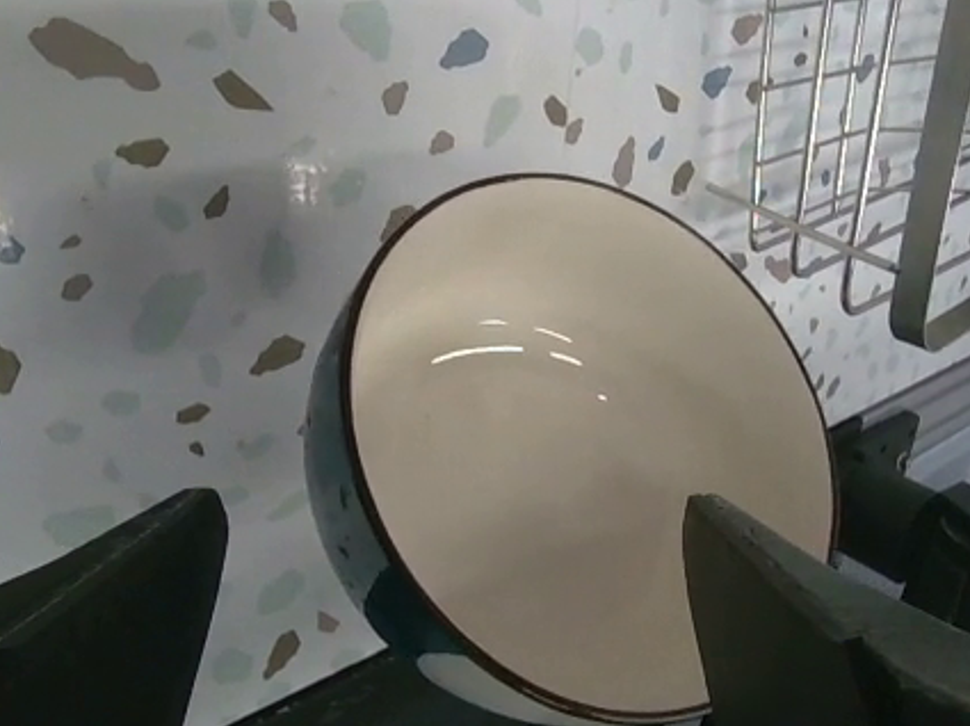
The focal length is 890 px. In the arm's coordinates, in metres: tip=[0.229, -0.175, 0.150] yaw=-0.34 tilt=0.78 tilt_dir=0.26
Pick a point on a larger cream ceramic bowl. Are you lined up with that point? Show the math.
Larger cream ceramic bowl: at (548, 368)
Spot straight below the gripper: (147, 277)
Offset right in the image ≈ 0.056 m
Offset up in the image ≈ -0.007 m
Image right, in the arm's axes = (cos(yaw), sin(yaw)) = (cos(-0.34), sin(-0.34)) = (0.943, -0.333)
Image up, in the arm's axes = (-sin(yaw), cos(yaw)) = (0.333, 0.943)
Move = offset right × image right + offset up × image up = 0.056 × (0.943, -0.333) + (-0.007) × (0.333, 0.943) = (0.050, -0.025) m
Target = tip + move = (0.229, -0.175) + (0.050, -0.025) = (0.279, -0.200) m
Distance to move = √(0.050² + (-0.025)²) = 0.056 m
Lined up (within 0.02 m)? 0.056 ≥ 0.02, so no
